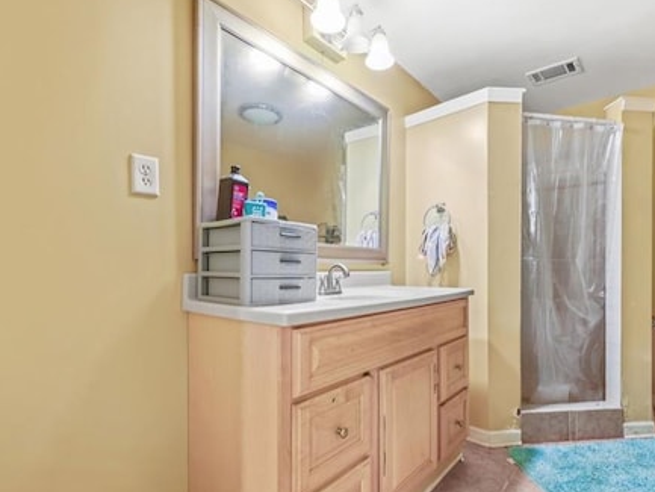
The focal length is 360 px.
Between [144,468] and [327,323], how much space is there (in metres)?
0.72

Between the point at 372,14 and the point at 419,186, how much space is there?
3.02 ft

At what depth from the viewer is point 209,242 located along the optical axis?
120 cm

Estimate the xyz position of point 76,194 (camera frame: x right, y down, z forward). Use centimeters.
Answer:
(-63, -13, 103)

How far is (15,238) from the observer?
943 mm

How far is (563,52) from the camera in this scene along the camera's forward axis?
6.48 feet

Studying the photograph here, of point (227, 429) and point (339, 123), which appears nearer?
point (227, 429)

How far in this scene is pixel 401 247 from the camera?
2.18 m

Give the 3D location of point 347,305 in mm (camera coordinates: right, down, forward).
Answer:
(65, 171, 1017)

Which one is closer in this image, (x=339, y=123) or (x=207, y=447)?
(x=207, y=447)

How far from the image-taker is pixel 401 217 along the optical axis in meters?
2.19

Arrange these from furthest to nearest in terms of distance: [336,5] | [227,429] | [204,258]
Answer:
[336,5] > [204,258] > [227,429]

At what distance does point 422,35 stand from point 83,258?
1.87 metres

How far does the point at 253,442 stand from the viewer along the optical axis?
36.4 inches

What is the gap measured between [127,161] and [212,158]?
0.24 metres

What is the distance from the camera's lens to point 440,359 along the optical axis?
4.59 feet

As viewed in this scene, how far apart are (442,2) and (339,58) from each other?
55 cm

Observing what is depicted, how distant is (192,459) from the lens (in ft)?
3.84

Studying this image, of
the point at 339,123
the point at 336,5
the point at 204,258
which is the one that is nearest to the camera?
the point at 204,258

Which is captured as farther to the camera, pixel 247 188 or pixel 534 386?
pixel 534 386

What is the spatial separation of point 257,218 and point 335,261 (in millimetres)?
748

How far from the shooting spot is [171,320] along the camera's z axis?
1183 millimetres

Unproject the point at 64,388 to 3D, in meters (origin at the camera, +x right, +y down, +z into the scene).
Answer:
(-0.66, 0.37, 0.99)
